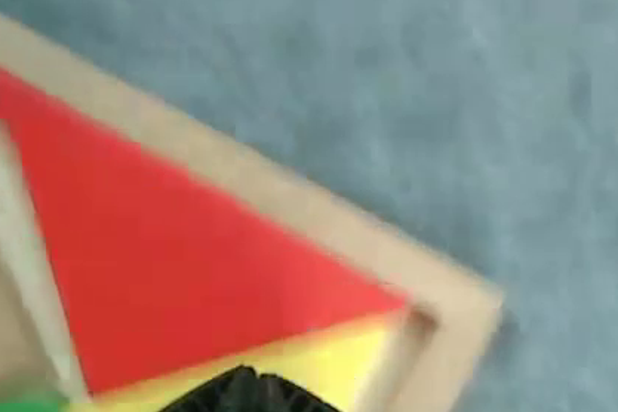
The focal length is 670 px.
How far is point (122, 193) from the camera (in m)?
0.134
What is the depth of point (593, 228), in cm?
13.6
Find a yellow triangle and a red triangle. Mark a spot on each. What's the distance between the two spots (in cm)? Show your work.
Yellow triangle: at (331, 360), depth ≈ 13.4 cm
Red triangle: at (175, 279), depth ≈ 13.4 cm
Offset in the image plane ≈ 3.5 cm
Depth offset = 13.4 − 13.4 = 0.0 cm
Total distance = √(offset in the image plane² + depth offset²) = √(3.5² + 0.0²) = 3.5 cm
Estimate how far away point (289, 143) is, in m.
0.140
